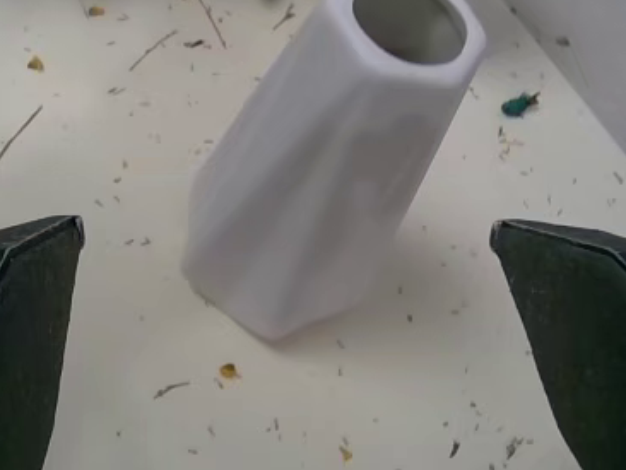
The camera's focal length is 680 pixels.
(1) Which one is more in the foreground, the surface at (425, 82) or the surface at (243, 19)?
Solution: The surface at (425, 82).
(2) Camera distance of the surface at (440, 79)? Answer in cm.
Solution: 15.9 centimetres.
(3) How much distance lies between the tapered vase at pixel (337, 154) and the surface at (161, 458), point to point? Answer in cm.
Solution: 13.3 centimetres.
(4) What's the z-distance of the tapered vase at pixel (337, 154) from the camera? Answer in cm.
Solution: 17.8 centimetres.
(5) How far from the camera would you say the surface at (161, 458) is? Answer in cm.
Solution: 24.2 centimetres.
(6) does the surface at (226, 144) exceed 50 centimetres in distance from the camera
Solution: Nope.
(7) Estimate how far from the lens the surface at (411, 327) is. Answer in cm.
Solution: 29.7 centimetres.
